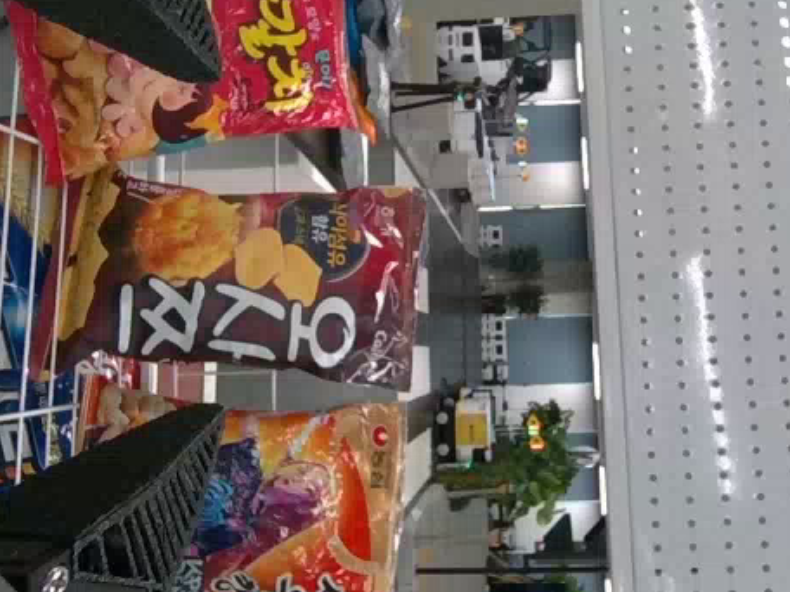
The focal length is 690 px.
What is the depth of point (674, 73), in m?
0.515
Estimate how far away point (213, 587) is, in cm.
42.4
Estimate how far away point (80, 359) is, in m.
0.428
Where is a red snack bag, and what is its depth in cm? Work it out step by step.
Pixel: (286, 279)
Opposite edges: (67, 265), (414, 290)
Size in pixels = sqrt((414 - 67)**2 + (290 - 265)**2) = 348 px
Actual size ~ 23.3 cm
Depth = focal length * actual size / size in pixels = 690 * 23.3 / 348 = 46.2 cm
